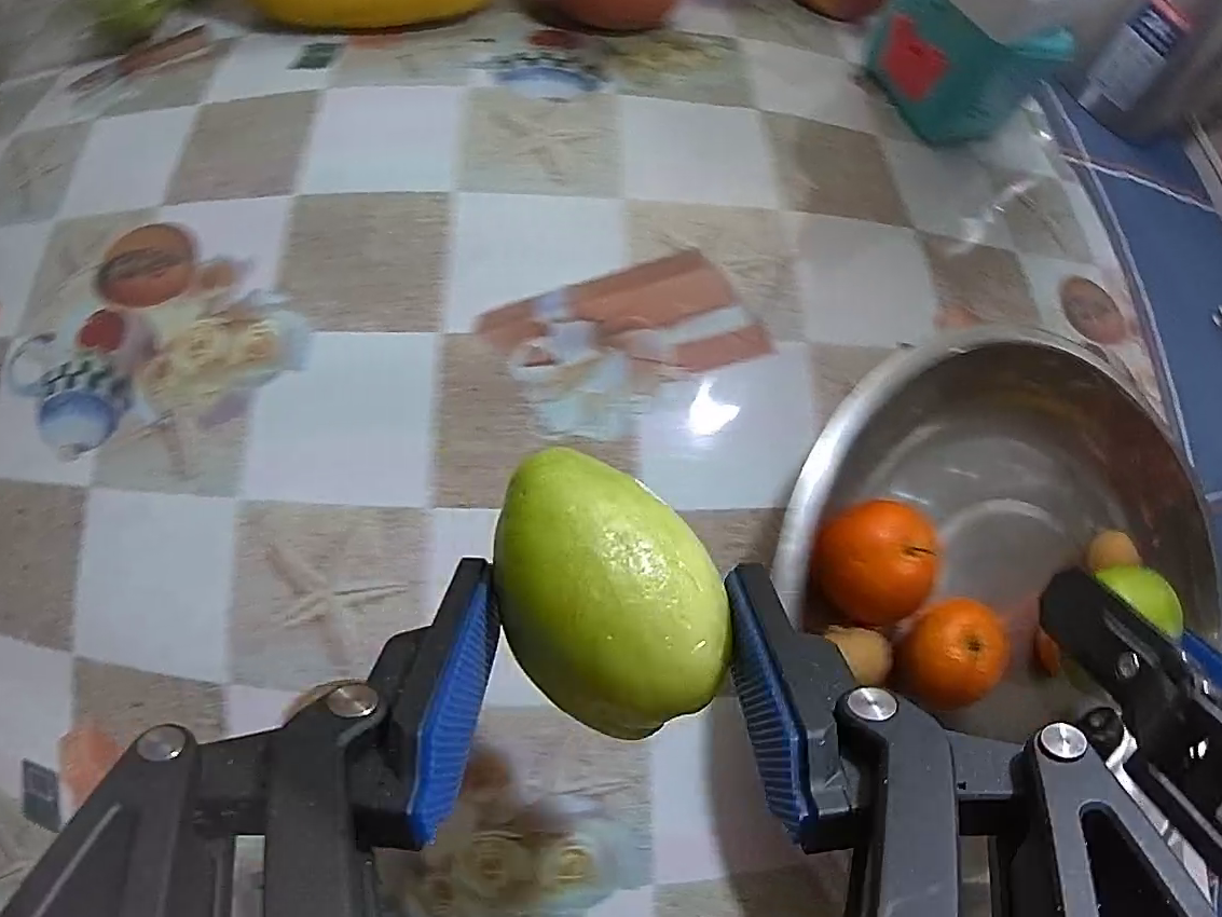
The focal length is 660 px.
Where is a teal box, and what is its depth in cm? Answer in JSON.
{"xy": [955, 82], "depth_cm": 25.9}
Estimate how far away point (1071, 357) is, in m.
0.22
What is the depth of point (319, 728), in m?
0.07
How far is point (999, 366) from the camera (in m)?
0.22
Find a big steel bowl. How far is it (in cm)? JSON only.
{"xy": [1026, 448], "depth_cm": 23.3}
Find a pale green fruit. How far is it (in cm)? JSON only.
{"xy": [613, 603], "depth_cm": 9.9}
